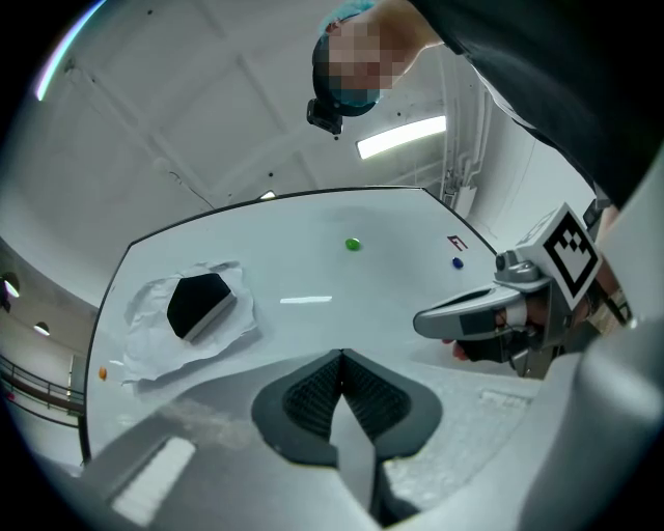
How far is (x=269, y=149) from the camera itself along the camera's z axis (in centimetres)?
172.2

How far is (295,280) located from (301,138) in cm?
230.5

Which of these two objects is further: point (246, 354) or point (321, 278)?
point (321, 278)

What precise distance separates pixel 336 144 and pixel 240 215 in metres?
2.207

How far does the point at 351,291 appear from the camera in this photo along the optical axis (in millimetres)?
264

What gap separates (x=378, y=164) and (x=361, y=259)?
259.8cm

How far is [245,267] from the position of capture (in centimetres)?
28.4

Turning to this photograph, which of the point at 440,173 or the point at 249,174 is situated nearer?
the point at 249,174

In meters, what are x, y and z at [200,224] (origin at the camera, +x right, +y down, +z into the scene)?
(-0.395, -0.125, 0.371)

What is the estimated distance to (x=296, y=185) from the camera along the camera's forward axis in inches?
86.77

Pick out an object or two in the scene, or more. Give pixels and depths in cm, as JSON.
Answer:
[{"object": "green magnet", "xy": [353, 244], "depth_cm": 32.3}]

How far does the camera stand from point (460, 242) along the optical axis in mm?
374

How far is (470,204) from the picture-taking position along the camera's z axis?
249.8cm

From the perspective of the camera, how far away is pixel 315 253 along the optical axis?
1.033ft

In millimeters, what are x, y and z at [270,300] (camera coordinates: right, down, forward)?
(-106, 55, 245)

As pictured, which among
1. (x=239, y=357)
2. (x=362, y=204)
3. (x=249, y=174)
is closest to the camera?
(x=239, y=357)

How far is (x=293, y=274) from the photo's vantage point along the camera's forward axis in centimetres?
28.0

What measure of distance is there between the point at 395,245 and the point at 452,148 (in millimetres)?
3102
